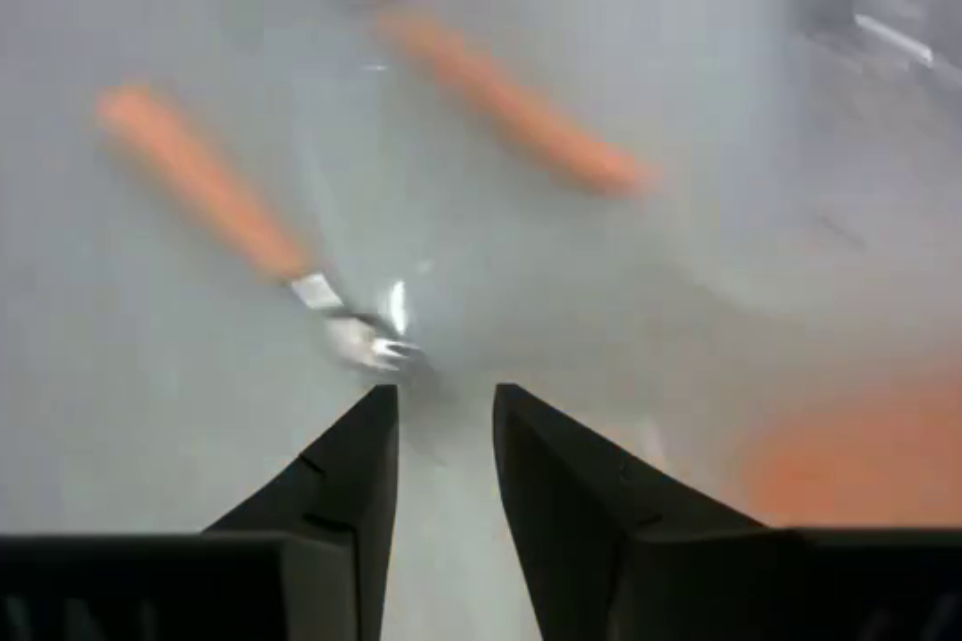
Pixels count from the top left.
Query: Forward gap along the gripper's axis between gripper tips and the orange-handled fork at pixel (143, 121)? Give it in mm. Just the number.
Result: 178
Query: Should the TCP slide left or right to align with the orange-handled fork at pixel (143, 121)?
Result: left
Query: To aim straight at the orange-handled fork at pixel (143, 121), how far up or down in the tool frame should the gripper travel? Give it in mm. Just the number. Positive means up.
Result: 47
